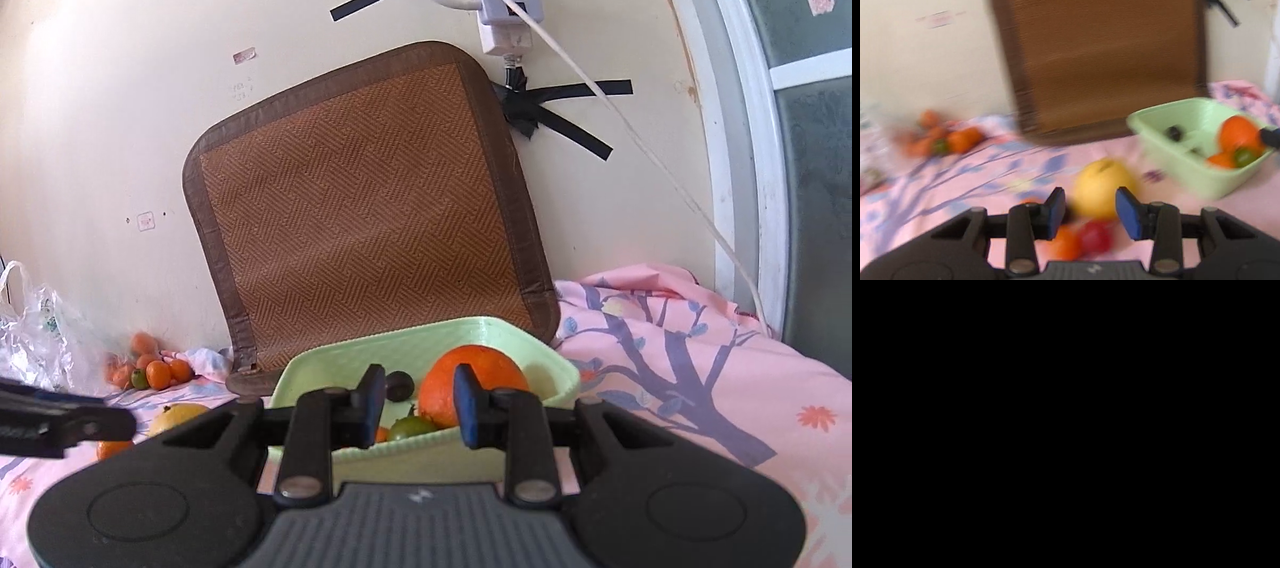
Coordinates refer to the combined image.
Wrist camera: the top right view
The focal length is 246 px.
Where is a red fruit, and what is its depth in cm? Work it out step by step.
Position in the image: (1096, 236)
Opposite edges: (1078, 238), (1113, 238)
Span in pixels = 1113 - 1078 = 35 px
Real span ~ 2.8 cm
Depth = focal length * real span / span in pixels = 246 * 2.8 / 35 = 19.7 cm
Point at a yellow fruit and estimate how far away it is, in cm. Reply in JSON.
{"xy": [1105, 189], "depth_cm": 20.8}
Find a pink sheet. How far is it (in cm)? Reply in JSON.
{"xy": [957, 173], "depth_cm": 30.3}
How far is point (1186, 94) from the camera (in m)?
0.467
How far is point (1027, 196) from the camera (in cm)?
26.1
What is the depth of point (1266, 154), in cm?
21.9
